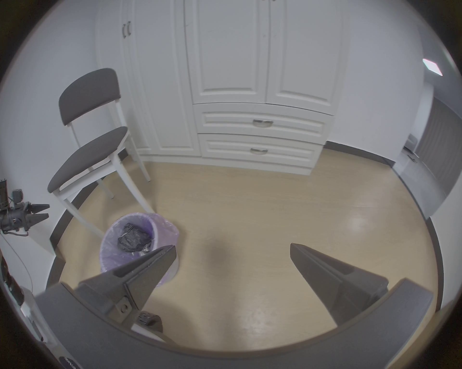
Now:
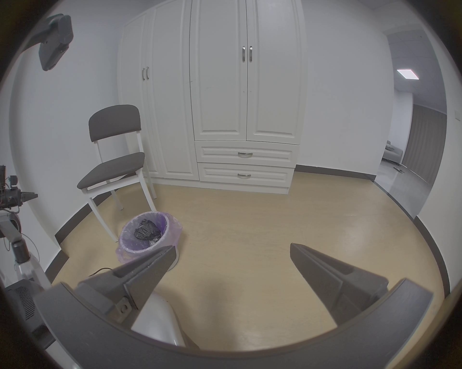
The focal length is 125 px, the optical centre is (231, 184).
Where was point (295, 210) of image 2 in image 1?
[320, 198]
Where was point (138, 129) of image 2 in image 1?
[117, 97]
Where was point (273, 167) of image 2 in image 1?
[298, 142]
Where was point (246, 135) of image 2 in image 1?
[265, 96]
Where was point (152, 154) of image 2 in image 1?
[141, 125]
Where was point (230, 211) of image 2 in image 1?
[241, 197]
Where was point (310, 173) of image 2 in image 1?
[331, 150]
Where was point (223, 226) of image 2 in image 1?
[233, 219]
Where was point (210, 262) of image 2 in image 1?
[218, 271]
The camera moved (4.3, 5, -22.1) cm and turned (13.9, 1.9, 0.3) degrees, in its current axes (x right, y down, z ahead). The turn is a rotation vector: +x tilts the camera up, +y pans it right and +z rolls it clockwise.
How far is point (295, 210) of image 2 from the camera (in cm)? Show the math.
In image 1: (320, 198)
Lens distortion: too large to triangulate
Depth by eye ~ 88.0 cm
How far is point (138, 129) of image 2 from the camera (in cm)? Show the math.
In image 1: (117, 97)
Lens distortion: too large to triangulate
Depth by eye ~ 71.3 cm
